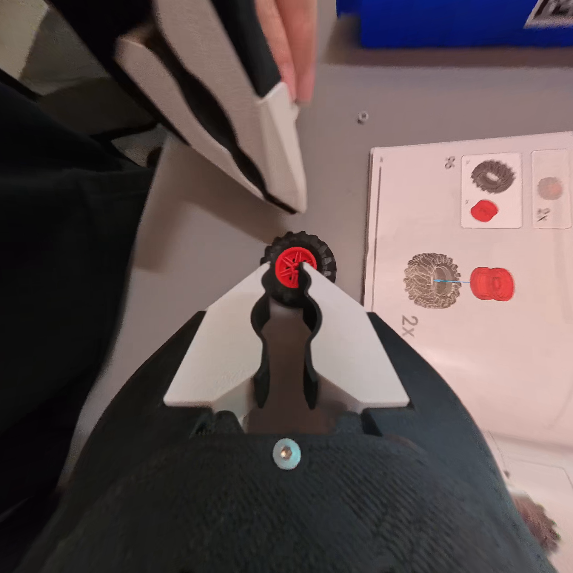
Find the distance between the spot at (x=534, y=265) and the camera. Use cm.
About 15.2 cm.
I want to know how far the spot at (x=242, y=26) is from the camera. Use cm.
I'd estimate 7.1 cm.
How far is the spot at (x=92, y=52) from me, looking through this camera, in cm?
Depth: 10.6 cm.
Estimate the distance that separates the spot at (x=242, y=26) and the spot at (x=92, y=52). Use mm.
Somewhere around 85 mm.
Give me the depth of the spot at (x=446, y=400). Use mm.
About 64 mm from the camera.
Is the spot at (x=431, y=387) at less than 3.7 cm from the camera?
nope
